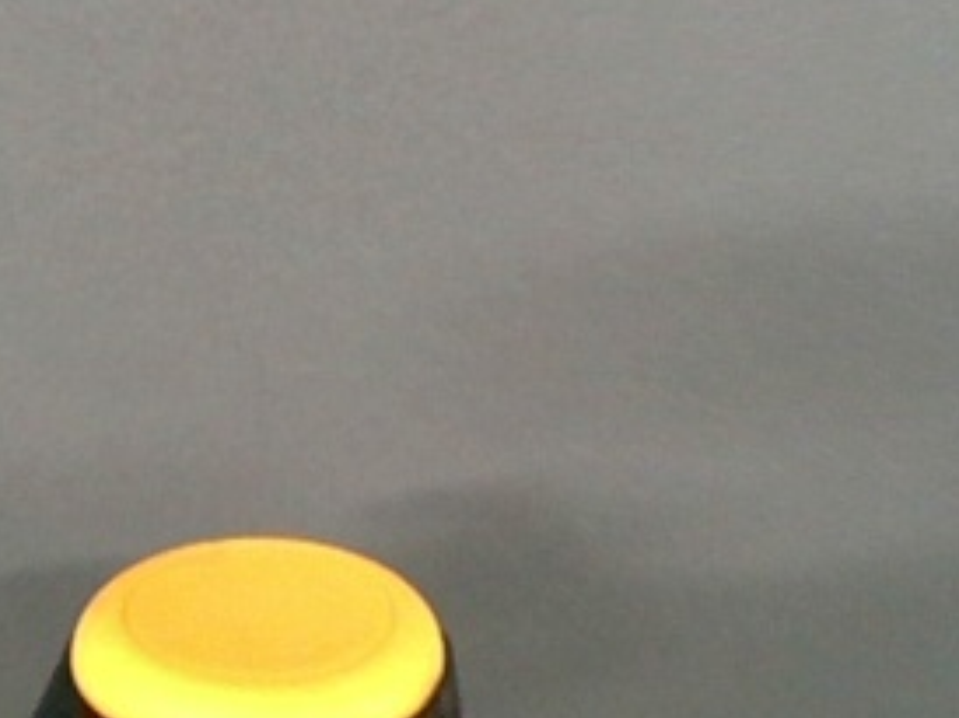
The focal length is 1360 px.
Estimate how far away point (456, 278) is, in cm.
20.7
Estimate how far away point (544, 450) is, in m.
0.21
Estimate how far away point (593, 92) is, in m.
0.20
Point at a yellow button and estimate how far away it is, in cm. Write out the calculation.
Position in the image: (250, 653)
Edges: (71, 654), (442, 654)
Apparent size = 442 − 71 = 371 px
Actual size ≈ 3.9 cm
Distance = focal length × actual size ÷ apparent size = 1360 × 3.9 ÷ 371 = 14.3 cm
